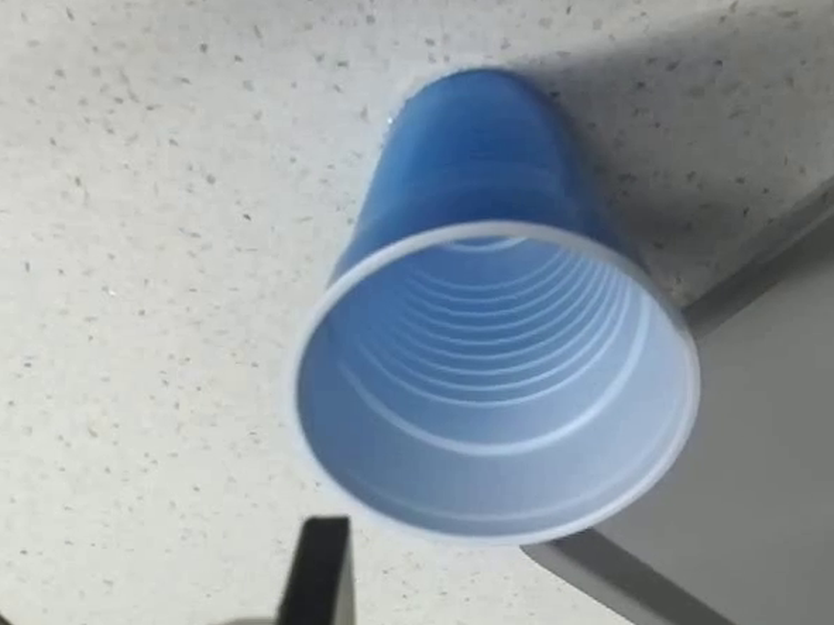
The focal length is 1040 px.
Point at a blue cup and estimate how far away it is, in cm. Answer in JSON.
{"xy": [500, 353], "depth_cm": 29.1}
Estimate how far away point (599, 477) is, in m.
0.26
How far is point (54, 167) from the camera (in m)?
0.32
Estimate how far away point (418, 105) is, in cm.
29.1
